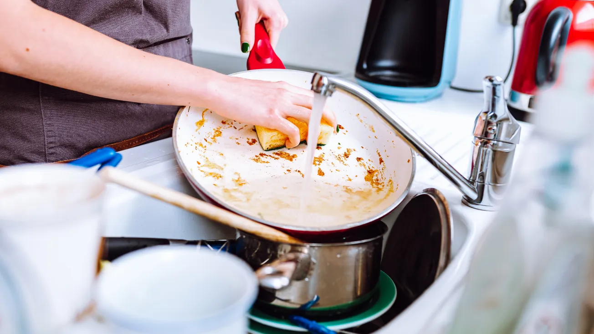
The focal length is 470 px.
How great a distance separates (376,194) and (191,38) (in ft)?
1.86

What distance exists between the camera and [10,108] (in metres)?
0.76

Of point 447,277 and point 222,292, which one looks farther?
point 447,277

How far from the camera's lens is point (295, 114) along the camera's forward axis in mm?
794

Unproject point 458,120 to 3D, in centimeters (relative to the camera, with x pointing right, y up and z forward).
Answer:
(39, 11, 113)

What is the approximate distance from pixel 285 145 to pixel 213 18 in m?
1.17

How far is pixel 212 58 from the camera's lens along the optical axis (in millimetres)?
1710

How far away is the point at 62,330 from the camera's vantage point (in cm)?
30

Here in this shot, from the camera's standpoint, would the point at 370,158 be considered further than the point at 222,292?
Yes

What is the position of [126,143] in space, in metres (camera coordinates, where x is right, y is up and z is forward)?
(-0.32, 0.04, 0.87)

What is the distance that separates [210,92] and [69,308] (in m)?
0.49

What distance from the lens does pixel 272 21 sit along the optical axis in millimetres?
1039

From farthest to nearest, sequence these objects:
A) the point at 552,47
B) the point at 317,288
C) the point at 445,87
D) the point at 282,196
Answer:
the point at 445,87
the point at 552,47
the point at 282,196
the point at 317,288

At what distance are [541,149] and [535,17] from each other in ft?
3.07

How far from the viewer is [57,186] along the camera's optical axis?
1.09ft

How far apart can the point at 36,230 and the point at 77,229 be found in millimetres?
23

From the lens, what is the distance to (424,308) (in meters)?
0.46

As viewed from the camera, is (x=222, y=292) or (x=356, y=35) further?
(x=356, y=35)

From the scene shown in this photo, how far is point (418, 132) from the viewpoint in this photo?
105cm

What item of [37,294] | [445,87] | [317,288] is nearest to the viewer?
[37,294]

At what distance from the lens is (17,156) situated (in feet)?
2.58

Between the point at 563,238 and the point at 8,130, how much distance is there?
0.80 meters

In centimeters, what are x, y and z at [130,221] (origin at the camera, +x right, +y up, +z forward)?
(-24, -8, 67)
